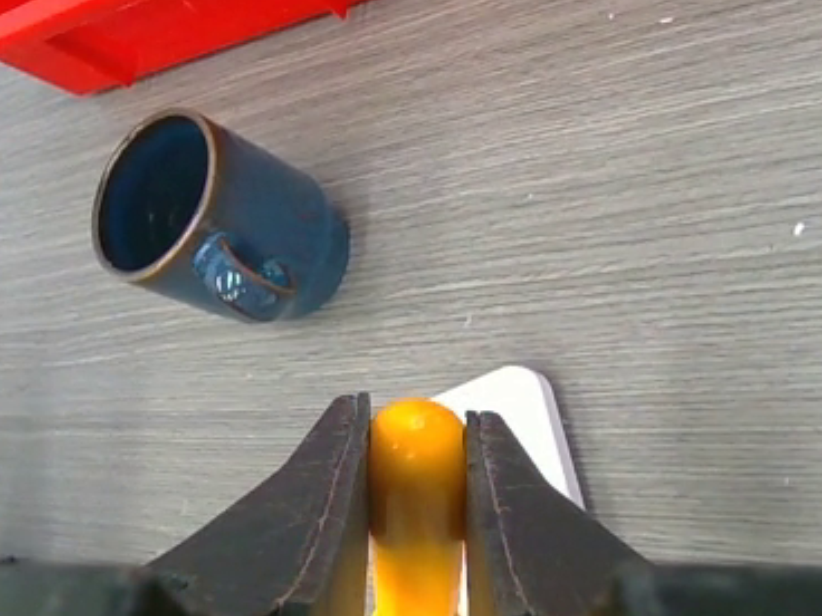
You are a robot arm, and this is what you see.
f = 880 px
If the camera pans steadily, which direction, left or right, keeps the glazed blue cup in view the longest? Answer: Left.
If this photo were printed on thin paper and viewed from the front, which side would the glazed blue cup be on, left or right? Answer: Left.
